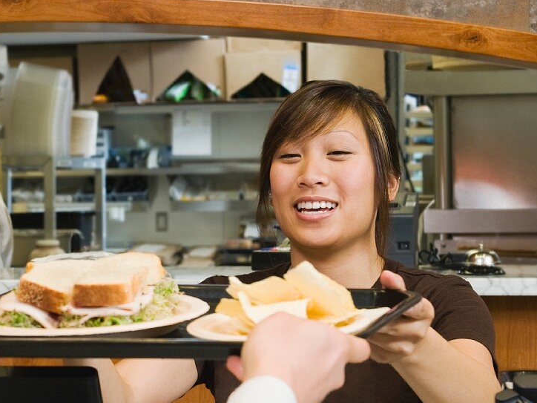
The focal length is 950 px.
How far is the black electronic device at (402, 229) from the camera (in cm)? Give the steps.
Edge pixels: (405, 191), (400, 264)
Actual size ≈ 23.9 cm
Size in pixels = √((405 − 400)² + (264 − 191)²) = 73 px
Depth = focal length × actual size / size in pixels = 950 × 23.9 / 73 = 311.0 cm
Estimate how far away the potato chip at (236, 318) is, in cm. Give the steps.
Edge pixels: (220, 300), (250, 331)
Actual size ≈ 5.5 cm
Size in pixels = √((250 − 220)² + (331 − 300)²) = 43 px
Depth = focal length × actual size / size in pixels = 950 × 5.5 / 43 = 121.5 cm
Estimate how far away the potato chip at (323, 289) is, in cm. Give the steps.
Edge pixels: (302, 262), (340, 323)
Actual size ≈ 9.0 cm
Size in pixels = √((340 − 302)² + (323 − 262)²) = 72 px
Depth = focal length × actual size / size in pixels = 950 × 9.0 / 72 = 118.8 cm
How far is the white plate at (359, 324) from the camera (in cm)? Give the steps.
Edge pixels: (185, 327), (375, 321)
Actual size ≈ 23.4 cm
Size in pixels = √((375 − 185)² + (327 − 321)²) = 190 px
Depth = focal length × actual size / size in pixels = 950 × 23.4 / 190 = 117.0 cm
